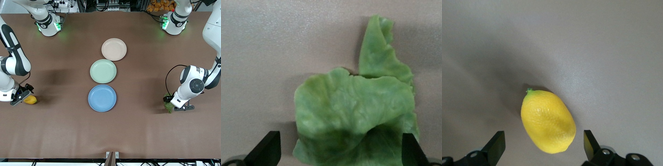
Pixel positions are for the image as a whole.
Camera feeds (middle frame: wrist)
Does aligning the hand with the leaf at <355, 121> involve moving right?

yes

